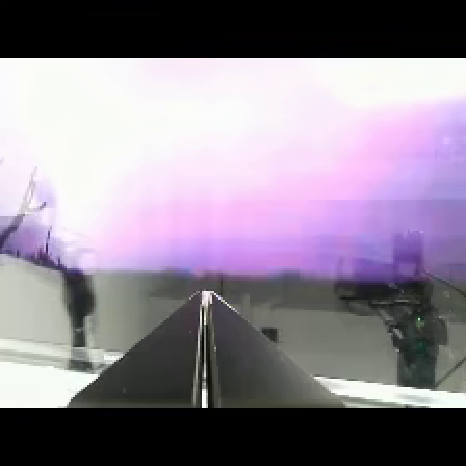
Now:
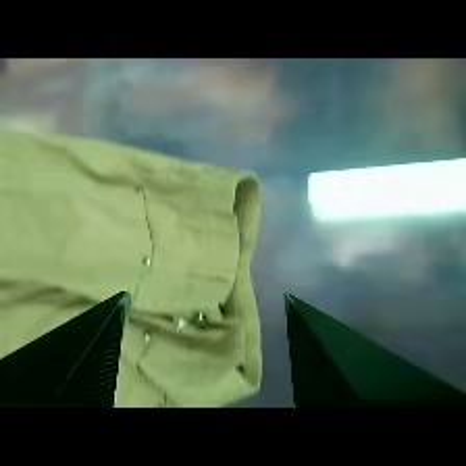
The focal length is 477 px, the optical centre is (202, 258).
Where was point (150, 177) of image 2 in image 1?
out of view
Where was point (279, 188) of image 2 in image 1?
out of view
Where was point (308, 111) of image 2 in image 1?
out of view
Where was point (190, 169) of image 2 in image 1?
out of view
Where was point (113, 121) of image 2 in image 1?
out of view
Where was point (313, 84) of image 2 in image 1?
out of view
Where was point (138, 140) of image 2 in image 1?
out of view
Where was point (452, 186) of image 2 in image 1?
out of view
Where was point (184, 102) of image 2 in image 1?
out of view
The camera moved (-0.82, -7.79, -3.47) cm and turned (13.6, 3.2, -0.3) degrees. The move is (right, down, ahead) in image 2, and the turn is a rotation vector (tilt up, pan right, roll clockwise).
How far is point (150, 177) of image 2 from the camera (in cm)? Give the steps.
Same point in image 1: out of view, so can't triangulate
Depth ≈ 53.6 cm
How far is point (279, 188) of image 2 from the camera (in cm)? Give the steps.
Same point in image 1: out of view, so can't triangulate
Depth ≈ 52.0 cm
